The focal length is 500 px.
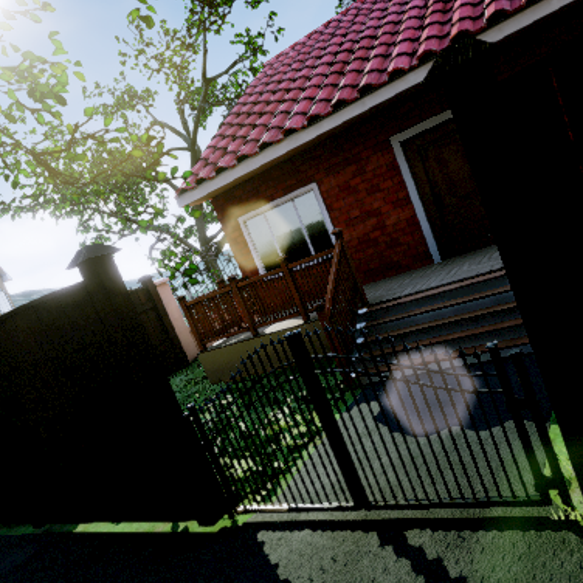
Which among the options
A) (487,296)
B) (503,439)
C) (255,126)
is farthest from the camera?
(255,126)

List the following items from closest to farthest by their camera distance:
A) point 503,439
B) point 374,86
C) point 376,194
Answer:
point 503,439 → point 374,86 → point 376,194

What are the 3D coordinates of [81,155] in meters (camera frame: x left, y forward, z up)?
(1.16, 2.91, 0.76)

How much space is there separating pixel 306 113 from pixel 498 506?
23.7 feet

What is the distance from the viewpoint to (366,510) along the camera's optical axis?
3.61 m

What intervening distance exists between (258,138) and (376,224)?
8.88 ft

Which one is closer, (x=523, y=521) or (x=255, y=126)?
(x=523, y=521)

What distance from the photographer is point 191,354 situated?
40.9 ft

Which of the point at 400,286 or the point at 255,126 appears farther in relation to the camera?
the point at 255,126

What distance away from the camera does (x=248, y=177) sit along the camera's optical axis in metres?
9.77

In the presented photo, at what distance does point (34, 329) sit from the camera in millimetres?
4983

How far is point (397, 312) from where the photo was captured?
261 inches

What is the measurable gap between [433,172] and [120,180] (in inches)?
1104

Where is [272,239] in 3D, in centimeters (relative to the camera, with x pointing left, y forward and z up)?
(33, 1010, 105)

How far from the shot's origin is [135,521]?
201 inches

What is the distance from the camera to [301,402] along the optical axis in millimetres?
6483

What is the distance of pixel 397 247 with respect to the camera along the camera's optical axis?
8.69 meters

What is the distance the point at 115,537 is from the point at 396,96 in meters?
6.89

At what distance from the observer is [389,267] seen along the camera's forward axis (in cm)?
887

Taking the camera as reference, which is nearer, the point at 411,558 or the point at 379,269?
the point at 411,558

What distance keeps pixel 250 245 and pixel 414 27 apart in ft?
16.3

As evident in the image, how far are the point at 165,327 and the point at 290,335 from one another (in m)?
9.01

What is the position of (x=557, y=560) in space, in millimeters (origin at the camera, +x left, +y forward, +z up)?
(-1440, 2530, -1447)
